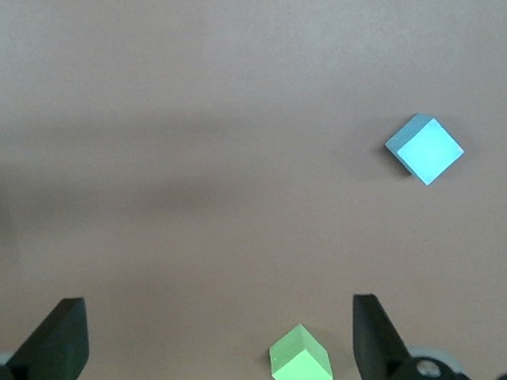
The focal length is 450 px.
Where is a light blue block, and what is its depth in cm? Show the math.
Position in the image: (424, 146)
Opposite edges: (404, 125), (445, 169)
Span in the image = sqrt((445 - 404)**2 + (169 - 125)**2) = 60 px
Real span ~ 7.4 cm
Distance from the camera = focal length * real span / span in the image = 450 * 7.4 / 60 = 55.5 cm
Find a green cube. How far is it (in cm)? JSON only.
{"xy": [301, 368], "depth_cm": 59.9}
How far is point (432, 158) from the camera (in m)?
0.548
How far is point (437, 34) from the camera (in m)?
0.582
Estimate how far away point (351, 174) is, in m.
0.614
